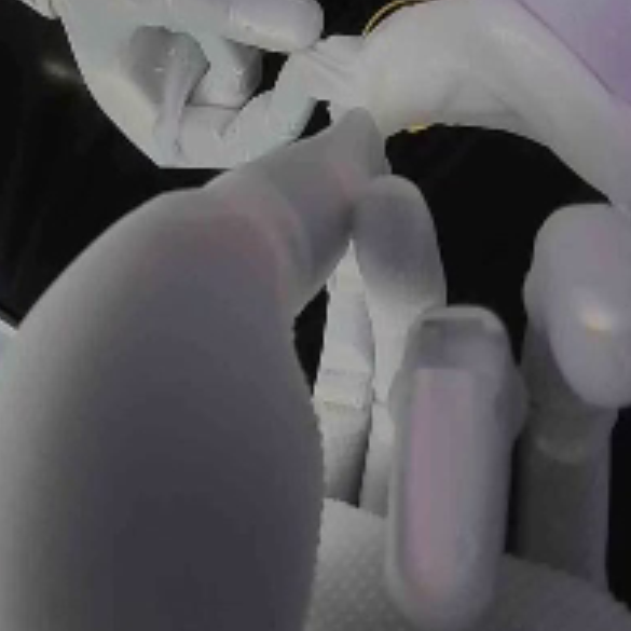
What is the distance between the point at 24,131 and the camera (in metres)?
1.048

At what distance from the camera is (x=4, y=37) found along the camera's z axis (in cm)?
85.9

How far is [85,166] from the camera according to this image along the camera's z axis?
3.877 feet

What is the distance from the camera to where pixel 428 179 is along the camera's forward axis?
0.789 m

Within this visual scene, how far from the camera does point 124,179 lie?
1253 mm
